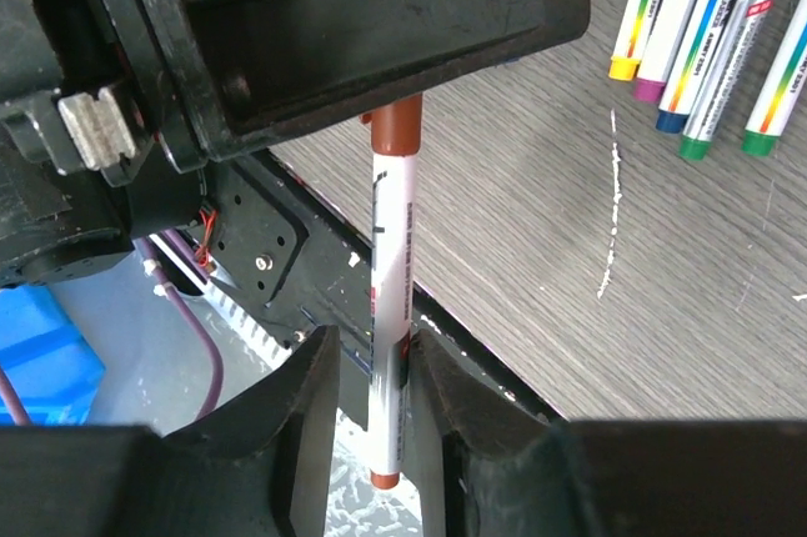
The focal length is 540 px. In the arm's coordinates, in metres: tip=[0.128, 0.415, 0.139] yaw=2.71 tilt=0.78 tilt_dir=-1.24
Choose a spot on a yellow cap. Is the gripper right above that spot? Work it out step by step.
Yellow cap: pixel (621, 65)
Where the gripper would land: (529, 237)
Gap right in the picture ~ 0.033 m
Gap up in the picture ~ 0.072 m
Picture right, in the arm's axes = (cos(yaw), sin(yaw)) = (cos(2.71), sin(2.71)) = (-0.908, 0.418)
Picture up, in the arm's axes = (-sin(yaw), cos(yaw)) = (-0.418, -0.908)
Move = gap right * picture right + gap up * picture up = 0.033 * (-0.908, 0.418) + 0.072 * (-0.418, -0.908) = (-0.060, -0.052) m
Target = tip + move = (0.128, 0.415) + (-0.060, -0.052) = (0.068, 0.363) m
Distance to move = sqrt((-0.060)**2 + (-0.052)**2) = 0.079 m
Lined up (within 0.02 m)? 0.079 >= 0.02, so no
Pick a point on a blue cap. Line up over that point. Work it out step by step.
Blue cap: pixel (670, 121)
Where the gripper would land: (529, 237)
Gap right in the picture ~ 0.052 m
Gap up in the picture ~ 0.054 m
Picture right, in the arm's axes = (cos(yaw), sin(yaw)) = (cos(2.71), sin(2.71)) = (-0.908, 0.418)
Picture up, in the arm's axes = (-sin(yaw), cos(yaw)) = (-0.418, -0.908)
Move = gap right * picture right + gap up * picture up = 0.052 * (-0.908, 0.418) + 0.054 * (-0.418, -0.908) = (-0.070, -0.027) m
Target = tip + move = (0.128, 0.415) + (-0.070, -0.027) = (0.058, 0.388) m
Distance to move = sqrt((-0.070)**2 + (-0.027)**2) = 0.075 m
Lined up already (within 0.02 m)? 0.075 >= 0.02, so no
